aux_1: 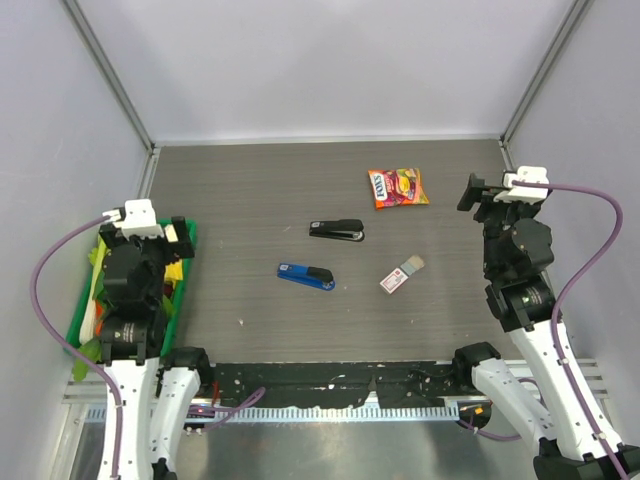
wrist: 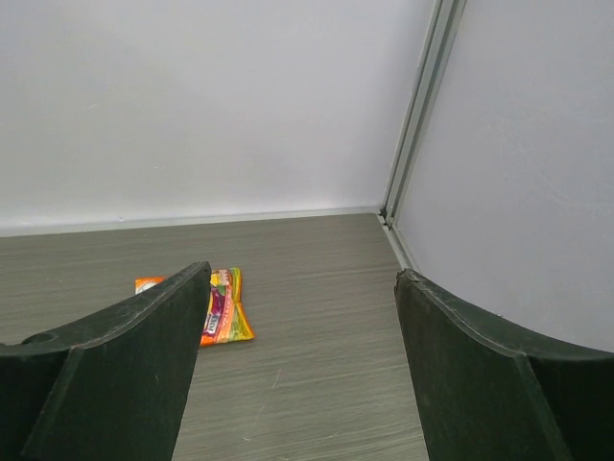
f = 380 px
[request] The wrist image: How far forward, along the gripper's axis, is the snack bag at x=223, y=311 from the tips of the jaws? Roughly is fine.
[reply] approximately 7 inches
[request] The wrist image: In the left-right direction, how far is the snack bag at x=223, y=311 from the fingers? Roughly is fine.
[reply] 5 inches to the left
